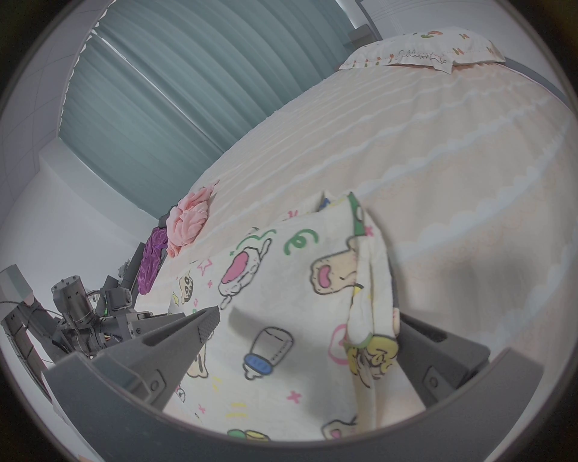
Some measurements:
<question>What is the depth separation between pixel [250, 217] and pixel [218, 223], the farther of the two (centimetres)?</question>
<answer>7.4 cm.</answer>
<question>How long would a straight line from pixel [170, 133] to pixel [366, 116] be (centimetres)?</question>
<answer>181.2 cm.</answer>
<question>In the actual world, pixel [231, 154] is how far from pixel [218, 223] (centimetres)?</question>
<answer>70.8 cm.</answer>
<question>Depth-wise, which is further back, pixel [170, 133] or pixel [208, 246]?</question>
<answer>Pixel [170, 133].</answer>
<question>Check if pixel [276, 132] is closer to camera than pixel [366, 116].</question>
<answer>No.</answer>
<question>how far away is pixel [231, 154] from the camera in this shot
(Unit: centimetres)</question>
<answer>84.3 cm.</answer>
